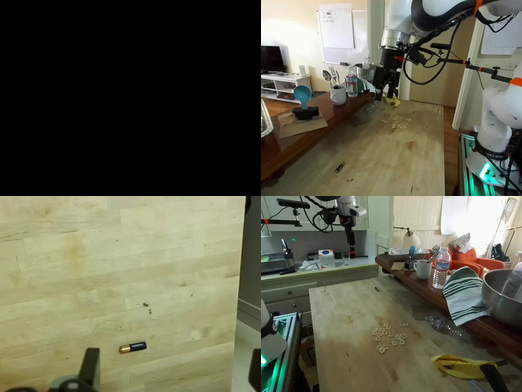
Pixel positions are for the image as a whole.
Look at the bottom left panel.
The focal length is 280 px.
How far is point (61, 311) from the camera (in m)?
0.465
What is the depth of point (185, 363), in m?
0.582
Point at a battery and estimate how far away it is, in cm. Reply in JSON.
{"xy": [133, 347], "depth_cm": 52.5}
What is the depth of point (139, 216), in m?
0.439
